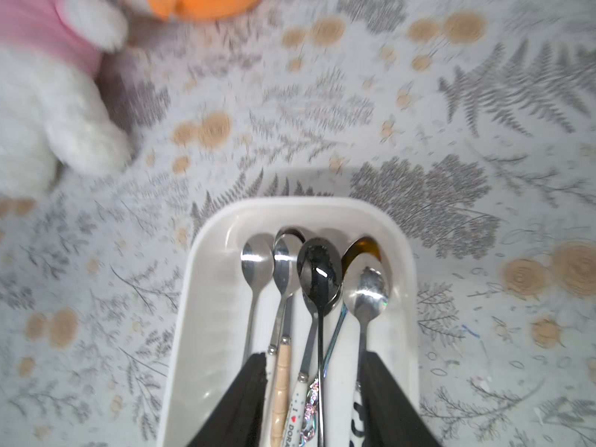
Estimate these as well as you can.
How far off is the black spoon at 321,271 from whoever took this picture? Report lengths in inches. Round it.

Approximately 8in.

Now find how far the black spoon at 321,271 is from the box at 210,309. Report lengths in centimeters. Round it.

Approximately 9cm.

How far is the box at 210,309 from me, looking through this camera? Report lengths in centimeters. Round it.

Approximately 21cm.

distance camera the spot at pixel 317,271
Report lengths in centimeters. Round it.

Approximately 20cm.

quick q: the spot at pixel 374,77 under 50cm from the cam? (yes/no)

Yes.

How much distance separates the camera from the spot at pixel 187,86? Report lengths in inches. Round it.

Approximately 13in.

